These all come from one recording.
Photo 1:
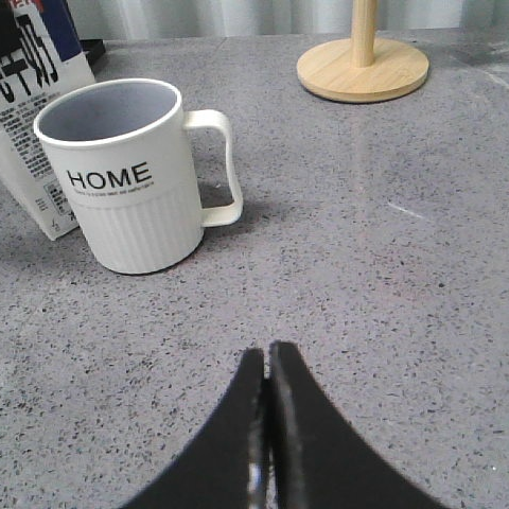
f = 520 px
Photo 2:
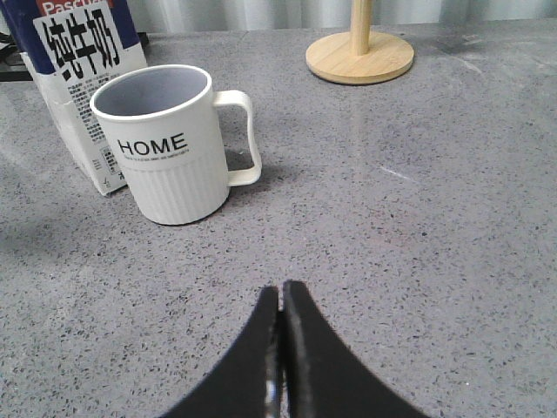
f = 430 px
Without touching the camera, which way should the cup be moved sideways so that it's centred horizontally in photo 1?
Right.
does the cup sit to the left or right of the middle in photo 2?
Left.
